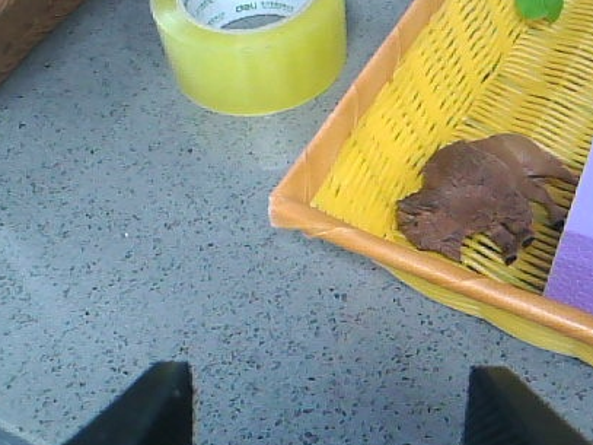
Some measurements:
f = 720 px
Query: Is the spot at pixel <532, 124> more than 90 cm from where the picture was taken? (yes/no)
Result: No
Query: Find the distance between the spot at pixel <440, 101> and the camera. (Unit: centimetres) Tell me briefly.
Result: About 36.6 cm from the camera.
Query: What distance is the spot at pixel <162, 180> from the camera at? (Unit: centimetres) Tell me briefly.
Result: It's 39.4 cm away.
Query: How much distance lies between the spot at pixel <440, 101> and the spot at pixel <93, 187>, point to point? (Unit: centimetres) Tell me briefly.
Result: About 19.0 cm apart.
